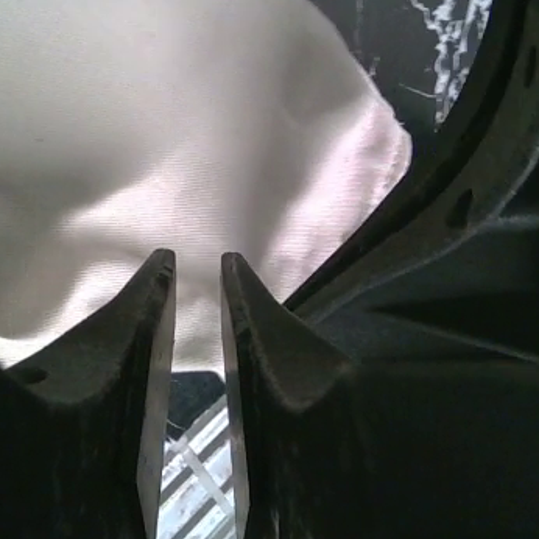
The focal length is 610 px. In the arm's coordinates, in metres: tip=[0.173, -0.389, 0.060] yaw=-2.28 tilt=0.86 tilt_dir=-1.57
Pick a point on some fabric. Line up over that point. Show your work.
Fabric: at (120, 89)
Where the gripper would land: (117, 221)
Offset right in the image ~ 0.004 m
Offset up in the image ~ 0.037 m
Image right, in the arm's axes = (cos(yaw), sin(yaw)) = (cos(-2.28), sin(-2.28)) = (-0.651, -0.759)
Image up, in the arm's axes = (-sin(yaw), cos(yaw)) = (0.759, -0.651)
Move = offset right * image right + offset up * image up = 0.004 * (-0.651, -0.759) + 0.037 * (0.759, -0.651) = (0.025, -0.027) m
New position = tip + move = (0.173, -0.389) + (0.025, -0.027) = (0.198, -0.416) m
Distance to move = sqrt(0.025**2 + (-0.027)**2) = 0.037 m
Lined up before the move (within 0.02 m)? 0.037 >= 0.02, so no
